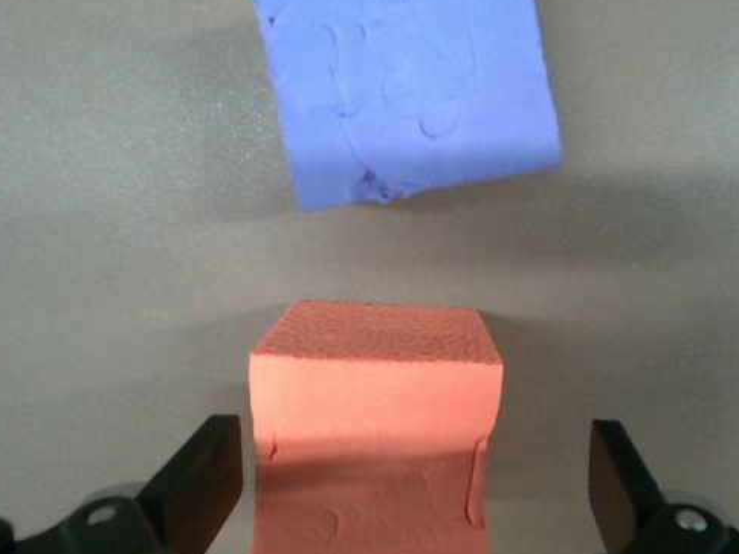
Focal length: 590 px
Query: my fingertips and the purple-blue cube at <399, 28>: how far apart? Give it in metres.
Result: 0.112 metres.
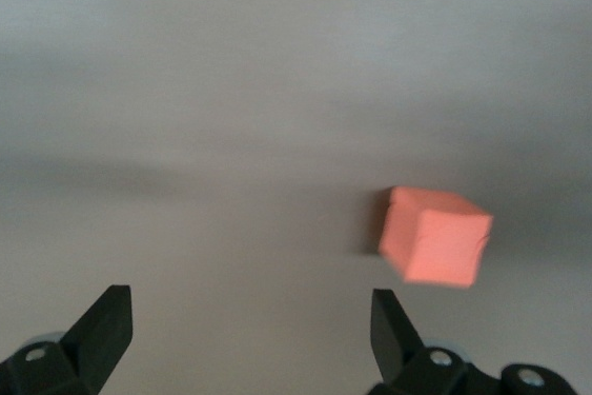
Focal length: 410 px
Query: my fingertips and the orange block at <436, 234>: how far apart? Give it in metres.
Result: 0.196 metres.
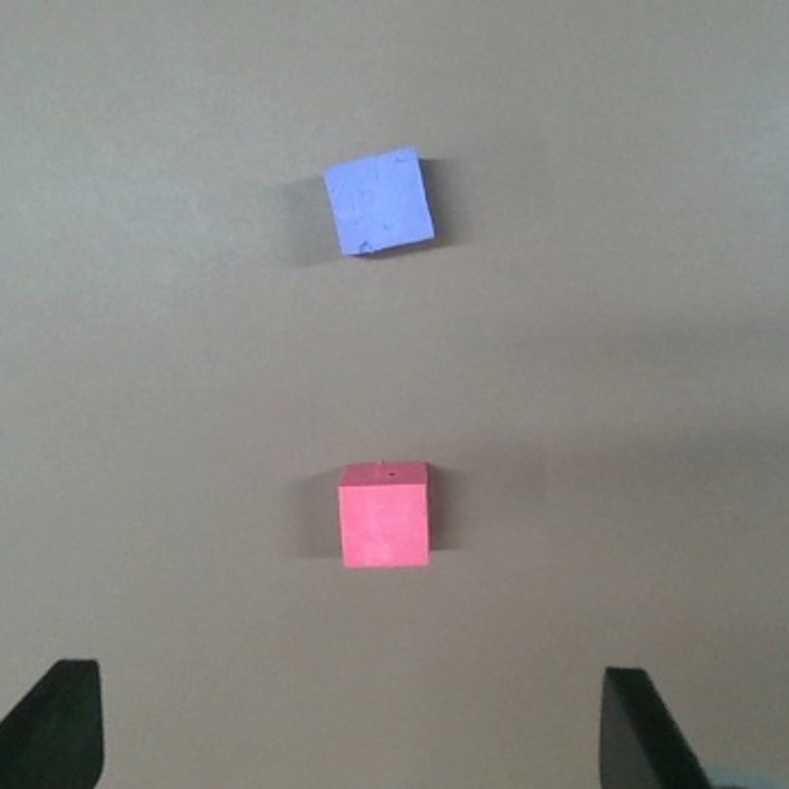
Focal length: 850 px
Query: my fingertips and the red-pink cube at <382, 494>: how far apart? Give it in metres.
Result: 0.421 metres.
